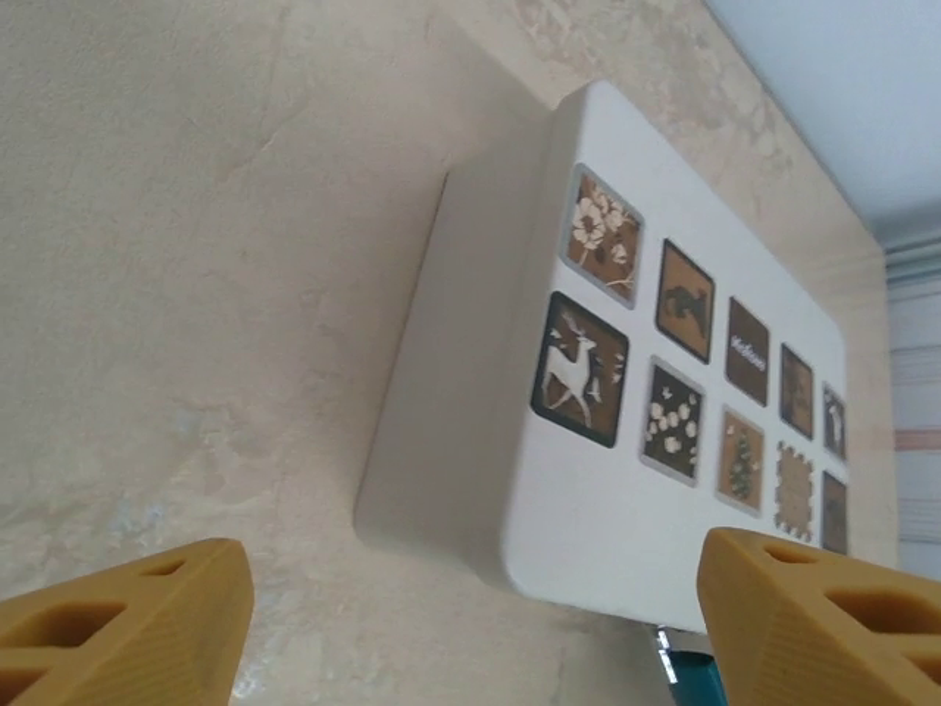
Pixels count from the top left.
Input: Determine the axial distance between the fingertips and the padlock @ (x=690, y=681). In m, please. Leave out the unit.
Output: 0.083
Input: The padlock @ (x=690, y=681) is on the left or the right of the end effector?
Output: right
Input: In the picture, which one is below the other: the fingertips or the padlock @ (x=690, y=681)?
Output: the padlock @ (x=690, y=681)
